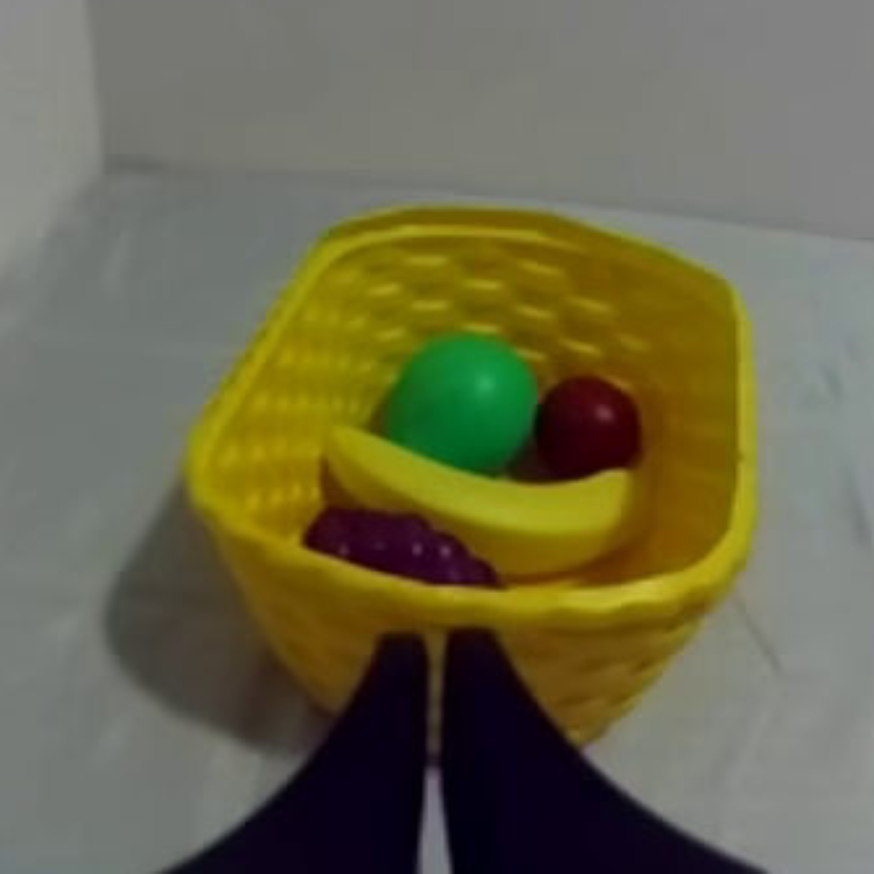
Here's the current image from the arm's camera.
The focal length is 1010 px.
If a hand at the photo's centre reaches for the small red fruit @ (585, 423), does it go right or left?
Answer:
Right.
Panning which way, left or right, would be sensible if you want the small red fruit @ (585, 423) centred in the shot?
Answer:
Right.
